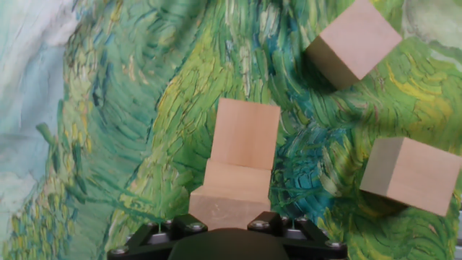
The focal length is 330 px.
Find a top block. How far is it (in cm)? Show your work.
Position in the image: (247, 119)
Edges: (241, 165), (250, 102)
Size in pixels = sqrt((250 - 241)^2 + (165 - 102)^2) = 64 px
Actual size: about 5.9 cm
Depth = focal length * actual size / size in pixels = 330 * 5.9 / 64 = 30.4 cm
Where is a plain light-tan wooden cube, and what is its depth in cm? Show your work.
Position in the image: (411, 173)
Edges: (402, 202), (421, 143)
Size in pixels = sqrt((421 - 402)^2 + (202 - 143)^2) = 62 px
Actual size: about 5.8 cm
Depth = focal length * actual size / size in pixels = 330 * 5.8 / 62 = 30.9 cm
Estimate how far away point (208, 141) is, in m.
0.353
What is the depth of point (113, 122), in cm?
34.9
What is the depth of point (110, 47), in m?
0.354
